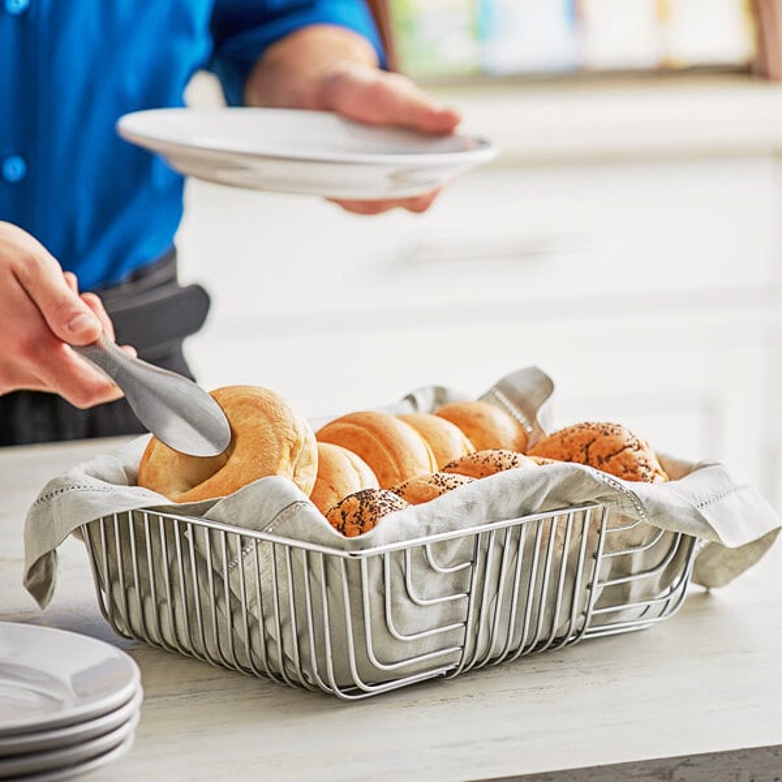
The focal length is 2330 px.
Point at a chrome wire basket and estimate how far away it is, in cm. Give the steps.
Location: (383, 593)
Edges: (102, 598), (686, 588)
Apparent span = √((686 − 102)² + (598 − 588)²) = 584 px
Actual span ≈ 32.7 cm
Depth = focal length × actual span ÷ apparent span = 2330 × 32.7 ÷ 584 = 130.5 cm
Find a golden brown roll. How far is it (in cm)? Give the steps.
Location: (244, 454)
Edges: (138, 482), (310, 428)
Apparent span = √((310 − 138)² + (482 − 428)²) = 180 px
Actual span ≈ 10.4 cm
Depth = focal length × actual span ÷ apparent span = 2330 × 10.4 ÷ 180 = 134.6 cm
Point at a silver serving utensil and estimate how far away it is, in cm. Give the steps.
Location: (163, 400)
Edges: (72, 346), (226, 447)
Apparent span = √((226 − 72)² + (447 − 346)²) = 184 px
Actual span ≈ 10.6 cm
Depth = focal length × actual span ÷ apparent span = 2330 × 10.6 ÷ 184 = 134.2 cm
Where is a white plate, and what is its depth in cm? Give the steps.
Location: (303, 150)
Edges: (120, 134), (490, 158)
Apparent span = √((490 − 120)² + (158 − 134)²) = 371 px
Actual span ≈ 27.5 cm
Depth = focal length × actual span ÷ apparent span = 2330 × 27.5 ÷ 371 = 172.7 cm
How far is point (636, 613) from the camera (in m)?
1.378
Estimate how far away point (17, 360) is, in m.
1.355
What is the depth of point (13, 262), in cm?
133.6
